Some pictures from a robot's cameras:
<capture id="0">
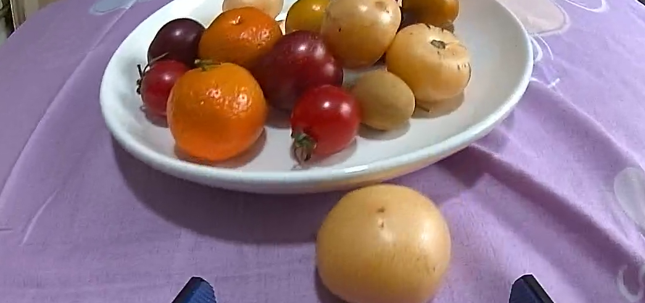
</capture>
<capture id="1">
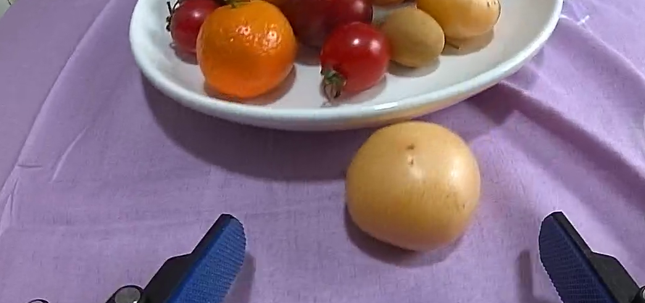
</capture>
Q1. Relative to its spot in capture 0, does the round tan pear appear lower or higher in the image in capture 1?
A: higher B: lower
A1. A

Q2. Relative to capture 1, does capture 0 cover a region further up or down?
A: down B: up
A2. B

